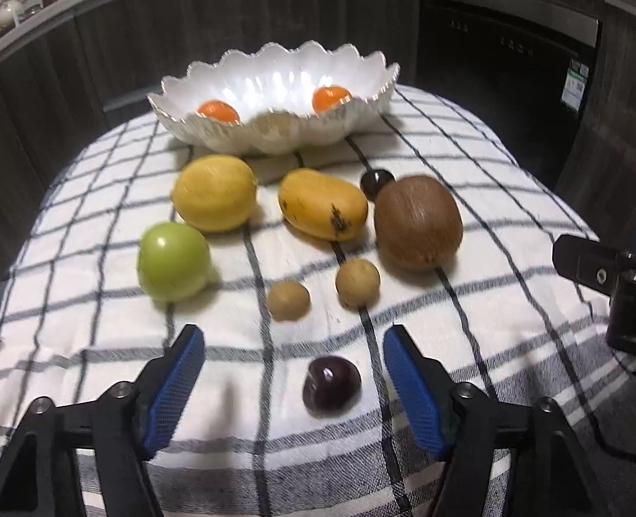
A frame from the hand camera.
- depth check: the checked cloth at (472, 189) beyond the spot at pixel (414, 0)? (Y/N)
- N
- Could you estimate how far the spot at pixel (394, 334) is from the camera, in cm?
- About 10.7 centimetres
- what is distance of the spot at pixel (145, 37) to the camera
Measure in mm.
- About 581 millimetres
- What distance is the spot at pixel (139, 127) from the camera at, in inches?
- About 14.6 inches
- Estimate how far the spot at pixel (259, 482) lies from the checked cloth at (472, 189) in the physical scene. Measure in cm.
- About 27.2 centimetres
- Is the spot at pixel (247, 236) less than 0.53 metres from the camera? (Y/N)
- Y
